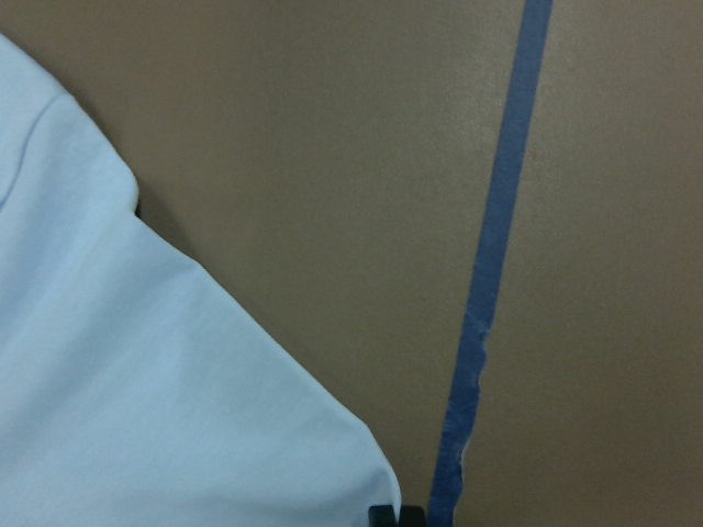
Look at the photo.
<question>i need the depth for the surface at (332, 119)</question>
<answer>It's about 191 millimeters away.</answer>
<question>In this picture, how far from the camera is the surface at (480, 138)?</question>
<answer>Roughly 187 millimeters from the viewpoint.</answer>
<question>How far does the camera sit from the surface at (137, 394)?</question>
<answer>The depth is 177 millimeters.</answer>
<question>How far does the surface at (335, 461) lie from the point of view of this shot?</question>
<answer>The depth is 165 millimeters.</answer>
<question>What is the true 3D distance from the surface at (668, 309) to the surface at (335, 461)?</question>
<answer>Roughly 125 millimeters.</answer>
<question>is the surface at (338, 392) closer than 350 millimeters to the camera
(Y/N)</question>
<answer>Y</answer>
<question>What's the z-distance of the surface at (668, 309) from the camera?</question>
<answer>I'd say 176 millimeters.</answer>
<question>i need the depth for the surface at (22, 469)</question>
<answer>Somewhere near 175 millimeters.</answer>
